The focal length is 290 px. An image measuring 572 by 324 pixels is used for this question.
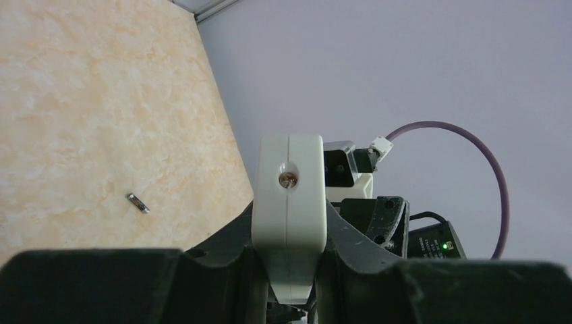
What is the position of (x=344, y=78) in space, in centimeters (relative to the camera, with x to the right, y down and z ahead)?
(14.5, -22.5, 78.6)

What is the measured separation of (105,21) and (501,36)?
83.8 centimetres

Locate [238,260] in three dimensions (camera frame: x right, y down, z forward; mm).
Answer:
(-12, 22, 66)

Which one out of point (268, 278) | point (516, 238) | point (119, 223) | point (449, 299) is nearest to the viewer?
point (449, 299)

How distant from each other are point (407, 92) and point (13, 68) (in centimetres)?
75.5

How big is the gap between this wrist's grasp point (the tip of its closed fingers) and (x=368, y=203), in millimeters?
124

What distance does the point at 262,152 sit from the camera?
8.7cm

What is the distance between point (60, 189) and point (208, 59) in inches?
24.65

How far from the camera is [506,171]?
69.9 centimetres

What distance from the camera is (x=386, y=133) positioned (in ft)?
2.54

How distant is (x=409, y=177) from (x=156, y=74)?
65.9 cm

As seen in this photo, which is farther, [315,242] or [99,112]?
[99,112]

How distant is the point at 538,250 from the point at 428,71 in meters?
0.51

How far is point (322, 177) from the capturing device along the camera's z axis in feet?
0.28

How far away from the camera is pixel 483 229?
28.80 inches

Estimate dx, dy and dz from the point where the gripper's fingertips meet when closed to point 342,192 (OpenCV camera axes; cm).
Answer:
(5.1, 1.1, 13.8)

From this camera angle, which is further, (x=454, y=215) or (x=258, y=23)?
(x=258, y=23)

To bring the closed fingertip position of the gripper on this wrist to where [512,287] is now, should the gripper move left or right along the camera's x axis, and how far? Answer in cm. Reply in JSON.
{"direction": "right", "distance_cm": 2.4}

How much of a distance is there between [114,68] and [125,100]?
0.06 metres

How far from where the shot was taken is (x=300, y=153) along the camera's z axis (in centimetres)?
8.7

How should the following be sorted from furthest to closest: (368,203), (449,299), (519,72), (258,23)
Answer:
(258,23)
(519,72)
(368,203)
(449,299)

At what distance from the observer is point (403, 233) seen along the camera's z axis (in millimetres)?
224

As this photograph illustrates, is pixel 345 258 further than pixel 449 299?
Yes

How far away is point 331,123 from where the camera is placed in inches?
32.12

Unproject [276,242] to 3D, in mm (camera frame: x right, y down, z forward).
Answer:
(-4, 22, 79)

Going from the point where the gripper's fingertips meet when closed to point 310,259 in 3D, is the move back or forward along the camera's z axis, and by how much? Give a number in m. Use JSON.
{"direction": "back", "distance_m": 0.062}

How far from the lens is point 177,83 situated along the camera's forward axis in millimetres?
672
